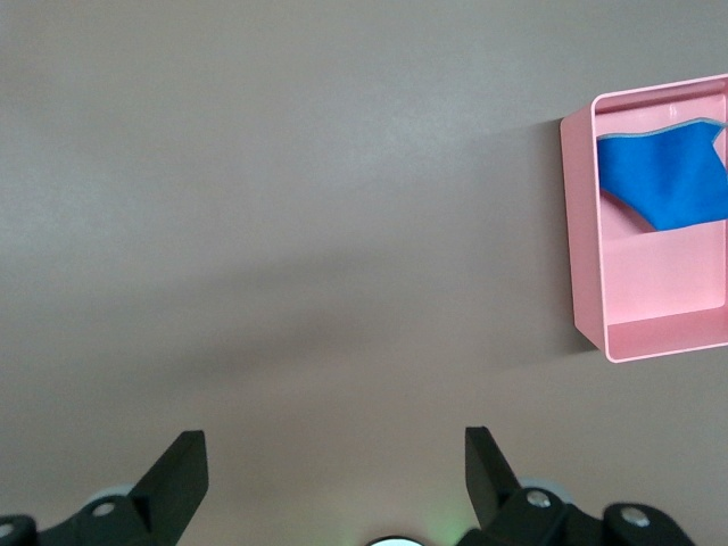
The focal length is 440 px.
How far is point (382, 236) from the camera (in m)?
0.616
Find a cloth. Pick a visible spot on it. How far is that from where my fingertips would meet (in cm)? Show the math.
Where the fingertips would meet: pixel (337, 435), depth ≈ 16.4 cm
Cloth: pixel (660, 176), depth ≈ 58.3 cm
Ahead = object depth − fingertip depth = 58.3 − 16.4 = 41.9 cm
Right of the fingertips ≈ 40.4 cm
Down from the fingertips ≈ -19.1 cm
Total distance = √(ahead² + right² + down²) = √(41.9² + 40.4² + (-19.1)²) = 61.3 cm
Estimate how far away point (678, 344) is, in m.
0.566
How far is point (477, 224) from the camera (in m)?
0.615
